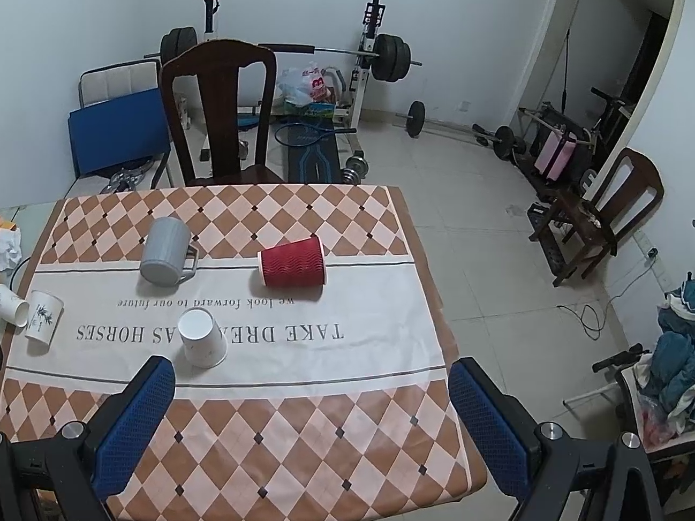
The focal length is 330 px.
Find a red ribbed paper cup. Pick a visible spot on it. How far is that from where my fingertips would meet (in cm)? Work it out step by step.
Where the fingertips would meet: at (313, 356), depth ≈ 12.9 cm
Red ribbed paper cup: at (293, 265), depth ≈ 56.4 cm
Forward = object depth − fingertip depth = 56.4 − 12.9 = 43.5 cm
Right of the fingertips ≈ -3.1 cm
Down from the fingertips ≈ -3.7 cm
Distance = √(forward² + right² + down²) = √(43.5² + (-3.1)² + (-3.7)²) = 43.8 cm
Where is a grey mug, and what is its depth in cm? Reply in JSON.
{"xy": [168, 246], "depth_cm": 55.2}
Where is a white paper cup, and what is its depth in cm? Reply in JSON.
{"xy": [46, 308], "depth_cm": 46.4}
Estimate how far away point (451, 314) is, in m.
1.473
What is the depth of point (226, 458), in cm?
42.1
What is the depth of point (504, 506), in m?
0.899
